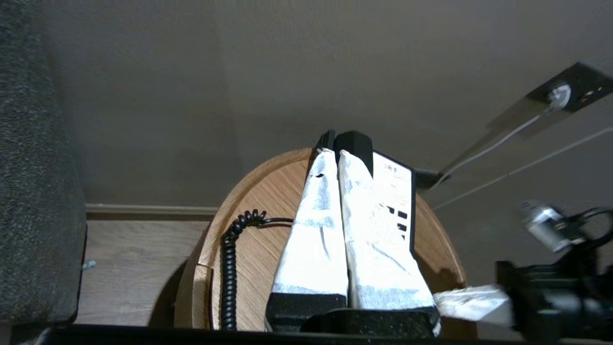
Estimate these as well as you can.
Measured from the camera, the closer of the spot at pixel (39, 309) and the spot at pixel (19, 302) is the spot at pixel (19, 302).
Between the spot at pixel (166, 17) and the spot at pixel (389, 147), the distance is 0.504 m.
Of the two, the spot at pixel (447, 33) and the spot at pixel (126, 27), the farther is the spot at pixel (447, 33).
